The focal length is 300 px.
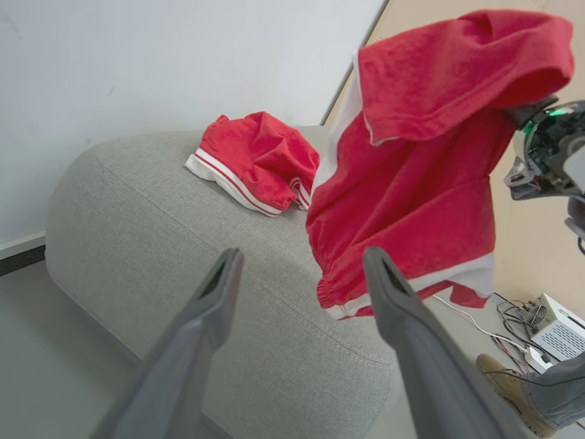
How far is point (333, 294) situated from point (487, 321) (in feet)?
5.304

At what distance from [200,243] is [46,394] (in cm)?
35.0

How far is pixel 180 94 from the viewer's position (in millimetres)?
677

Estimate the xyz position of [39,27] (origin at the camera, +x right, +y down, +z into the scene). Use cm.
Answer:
(-33.4, -25.4, 38.7)

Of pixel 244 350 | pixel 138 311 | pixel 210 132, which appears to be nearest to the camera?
pixel 244 350

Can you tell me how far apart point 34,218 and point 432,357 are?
2.274ft

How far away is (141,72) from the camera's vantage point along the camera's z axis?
1.841ft

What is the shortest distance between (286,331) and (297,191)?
0.188 m

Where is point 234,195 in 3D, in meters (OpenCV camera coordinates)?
(-0.079, -0.033, 0.413)

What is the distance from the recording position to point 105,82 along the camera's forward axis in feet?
1.680

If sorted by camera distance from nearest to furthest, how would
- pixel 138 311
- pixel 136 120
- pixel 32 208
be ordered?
pixel 138 311, pixel 32 208, pixel 136 120

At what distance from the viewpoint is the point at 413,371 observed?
6.7 cm

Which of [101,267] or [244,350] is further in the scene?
[101,267]

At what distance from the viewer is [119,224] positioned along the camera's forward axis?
375 mm

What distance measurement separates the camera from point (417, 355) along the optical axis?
0.065 meters

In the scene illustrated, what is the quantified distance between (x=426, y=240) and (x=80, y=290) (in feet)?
1.549

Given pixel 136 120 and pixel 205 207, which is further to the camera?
pixel 136 120

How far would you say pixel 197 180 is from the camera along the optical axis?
0.422 meters

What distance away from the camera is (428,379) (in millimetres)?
59

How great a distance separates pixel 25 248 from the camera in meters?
0.542

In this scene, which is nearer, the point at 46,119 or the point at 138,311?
the point at 138,311

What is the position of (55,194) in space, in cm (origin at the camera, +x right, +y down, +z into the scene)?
(-33.6, -3.5, 42.0)

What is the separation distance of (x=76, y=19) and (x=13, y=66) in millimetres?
108
